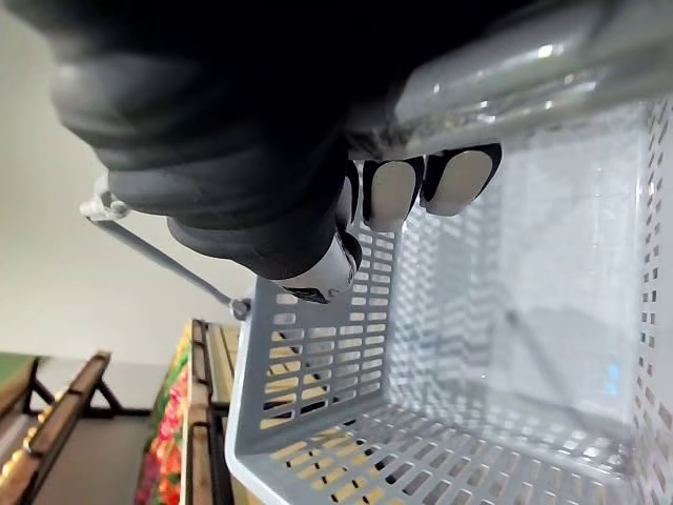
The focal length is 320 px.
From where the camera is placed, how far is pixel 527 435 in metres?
0.261

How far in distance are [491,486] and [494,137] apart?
0.822 ft

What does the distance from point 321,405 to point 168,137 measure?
281 mm

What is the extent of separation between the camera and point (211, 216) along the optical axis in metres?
0.064

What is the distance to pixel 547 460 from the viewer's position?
242 millimetres

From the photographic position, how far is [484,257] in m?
0.297

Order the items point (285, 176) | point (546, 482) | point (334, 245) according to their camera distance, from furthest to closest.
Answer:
point (546, 482)
point (334, 245)
point (285, 176)

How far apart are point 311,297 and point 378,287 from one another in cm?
23.1

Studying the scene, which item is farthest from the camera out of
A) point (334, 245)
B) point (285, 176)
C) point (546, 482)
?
point (546, 482)

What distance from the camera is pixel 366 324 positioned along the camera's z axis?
0.324 metres

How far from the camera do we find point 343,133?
71mm

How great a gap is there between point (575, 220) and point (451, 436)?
0.211 metres

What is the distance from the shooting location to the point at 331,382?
0.298 metres

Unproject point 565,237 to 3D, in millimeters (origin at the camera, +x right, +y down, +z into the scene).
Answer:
(190, -20, 256)

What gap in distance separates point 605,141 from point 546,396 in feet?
0.667

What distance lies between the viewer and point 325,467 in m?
0.244

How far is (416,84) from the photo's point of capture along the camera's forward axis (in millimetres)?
61

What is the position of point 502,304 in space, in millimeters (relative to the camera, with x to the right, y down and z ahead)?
(160, 39, 294)

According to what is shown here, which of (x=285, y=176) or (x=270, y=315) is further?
(x=270, y=315)

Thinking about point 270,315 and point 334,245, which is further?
point 270,315

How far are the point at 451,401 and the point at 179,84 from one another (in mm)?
349

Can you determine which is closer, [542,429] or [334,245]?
[334,245]

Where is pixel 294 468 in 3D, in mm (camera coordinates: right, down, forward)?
(-25, 150, 231)
